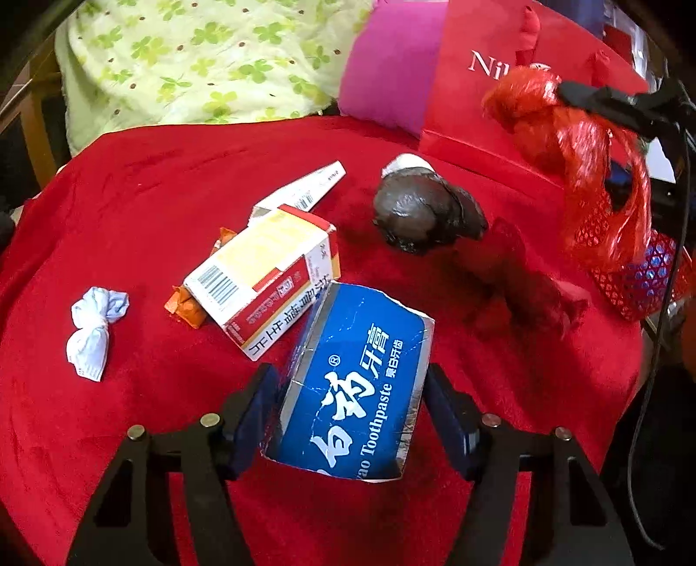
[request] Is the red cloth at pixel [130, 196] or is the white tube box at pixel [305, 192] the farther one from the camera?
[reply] the red cloth
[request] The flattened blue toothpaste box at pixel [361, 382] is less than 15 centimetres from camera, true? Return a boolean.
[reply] true
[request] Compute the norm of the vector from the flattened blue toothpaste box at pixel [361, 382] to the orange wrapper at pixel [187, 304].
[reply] ~11.9 centimetres
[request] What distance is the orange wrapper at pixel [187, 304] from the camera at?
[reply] ~14.7 centimetres
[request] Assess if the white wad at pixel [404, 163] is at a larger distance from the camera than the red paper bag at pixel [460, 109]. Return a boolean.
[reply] false
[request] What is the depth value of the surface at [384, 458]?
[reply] ~9.1 centimetres
